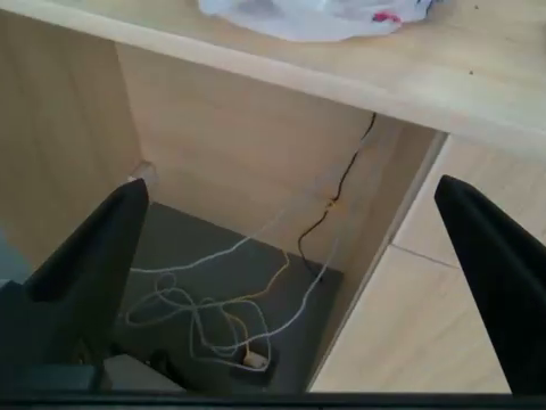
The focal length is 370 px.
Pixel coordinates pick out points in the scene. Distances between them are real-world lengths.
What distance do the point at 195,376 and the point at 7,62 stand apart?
0.891 metres

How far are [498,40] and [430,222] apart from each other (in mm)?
167

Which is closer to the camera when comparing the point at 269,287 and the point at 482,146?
the point at 482,146

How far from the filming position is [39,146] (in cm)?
87.1

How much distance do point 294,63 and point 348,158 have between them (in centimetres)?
69.2

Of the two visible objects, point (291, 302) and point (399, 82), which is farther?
point (291, 302)

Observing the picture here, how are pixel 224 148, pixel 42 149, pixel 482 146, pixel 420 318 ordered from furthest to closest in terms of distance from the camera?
1. pixel 224 148
2. pixel 42 149
3. pixel 420 318
4. pixel 482 146

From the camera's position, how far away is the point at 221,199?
1260mm

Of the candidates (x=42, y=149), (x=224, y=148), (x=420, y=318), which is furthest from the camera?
(x=224, y=148)

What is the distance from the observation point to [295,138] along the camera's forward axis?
95.9cm

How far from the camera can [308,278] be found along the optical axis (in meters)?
1.256

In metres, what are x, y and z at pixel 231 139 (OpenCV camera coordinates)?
(-0.115, -0.181, 1.049)

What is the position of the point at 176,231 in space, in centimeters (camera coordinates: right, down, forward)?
(-34.4, 9.7, 135.1)

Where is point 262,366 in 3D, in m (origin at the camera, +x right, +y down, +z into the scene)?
(-0.031, 0.464, 1.087)

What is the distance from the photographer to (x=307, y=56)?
0.911 ft

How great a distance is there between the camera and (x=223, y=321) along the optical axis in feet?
3.811

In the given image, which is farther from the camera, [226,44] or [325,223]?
[325,223]

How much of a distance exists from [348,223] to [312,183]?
0.551 ft

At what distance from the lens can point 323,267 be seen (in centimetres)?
127.3

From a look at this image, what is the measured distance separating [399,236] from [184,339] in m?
0.954

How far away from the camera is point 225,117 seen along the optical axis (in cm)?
100.3

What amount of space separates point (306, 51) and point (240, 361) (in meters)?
0.997

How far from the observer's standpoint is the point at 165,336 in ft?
3.712
